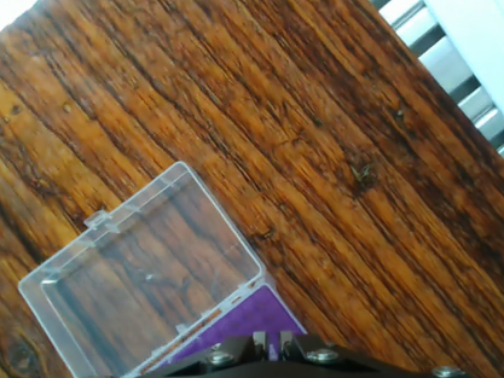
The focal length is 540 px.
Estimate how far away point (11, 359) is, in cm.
35.3
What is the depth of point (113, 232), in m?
0.351
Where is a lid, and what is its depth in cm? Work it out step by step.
Position in the image: (132, 286)
Edges: (51, 340), (224, 215)
Size in the image = √((224 − 51)² + (340 − 215)²) = 213 px
Actual size ≈ 13.4 cm
Depth = focal length × actual size / size in the image = 540 × 13.4 / 213 = 34.0 cm
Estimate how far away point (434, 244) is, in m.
0.353
